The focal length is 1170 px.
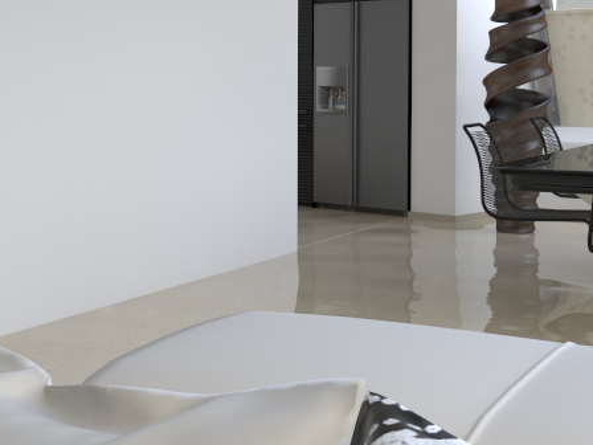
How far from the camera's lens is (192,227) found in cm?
671

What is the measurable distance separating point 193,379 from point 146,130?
16.3ft

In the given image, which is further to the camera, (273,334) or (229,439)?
(273,334)

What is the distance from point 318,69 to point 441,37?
1.27m

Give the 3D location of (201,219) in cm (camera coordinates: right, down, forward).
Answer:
(-55, -2, 680)

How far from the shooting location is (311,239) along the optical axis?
28.1 ft

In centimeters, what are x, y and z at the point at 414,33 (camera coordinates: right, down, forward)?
(96, -154, 966)

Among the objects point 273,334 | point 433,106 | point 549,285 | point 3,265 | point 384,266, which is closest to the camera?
point 273,334

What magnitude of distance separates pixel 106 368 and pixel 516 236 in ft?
25.1

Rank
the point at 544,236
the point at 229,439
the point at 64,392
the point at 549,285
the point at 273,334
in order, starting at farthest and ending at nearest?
1. the point at 544,236
2. the point at 549,285
3. the point at 273,334
4. the point at 64,392
5. the point at 229,439

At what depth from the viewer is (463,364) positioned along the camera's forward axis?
1.37 m

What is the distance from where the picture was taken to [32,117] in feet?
17.5

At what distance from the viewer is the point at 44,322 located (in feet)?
18.2

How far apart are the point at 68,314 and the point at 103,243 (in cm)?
44

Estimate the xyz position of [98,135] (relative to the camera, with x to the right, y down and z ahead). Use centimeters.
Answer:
(-99, -43, 583)

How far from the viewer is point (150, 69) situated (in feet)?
20.4

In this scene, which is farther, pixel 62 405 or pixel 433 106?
pixel 433 106

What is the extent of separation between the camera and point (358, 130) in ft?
33.2

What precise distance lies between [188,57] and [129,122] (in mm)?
692

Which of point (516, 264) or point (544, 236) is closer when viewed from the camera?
point (516, 264)

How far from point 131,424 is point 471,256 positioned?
276 inches

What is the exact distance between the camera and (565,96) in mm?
10394

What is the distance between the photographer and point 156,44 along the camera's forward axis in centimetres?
625
